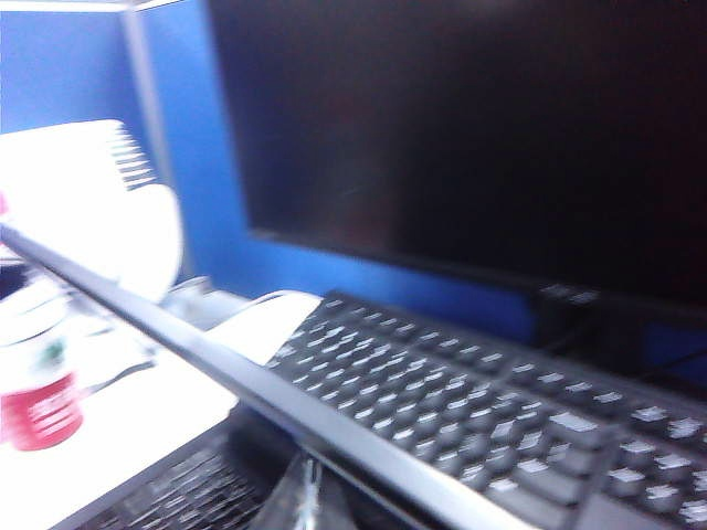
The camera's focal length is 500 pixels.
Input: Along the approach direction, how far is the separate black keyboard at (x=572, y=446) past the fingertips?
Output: Around 156 millimetres to go.
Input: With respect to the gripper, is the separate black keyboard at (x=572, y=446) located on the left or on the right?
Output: Right for the separate black keyboard at (x=572, y=446).
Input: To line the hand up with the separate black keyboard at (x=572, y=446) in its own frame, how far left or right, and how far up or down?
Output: The gripper should go 142 millimetres right and 188 millimetres down.
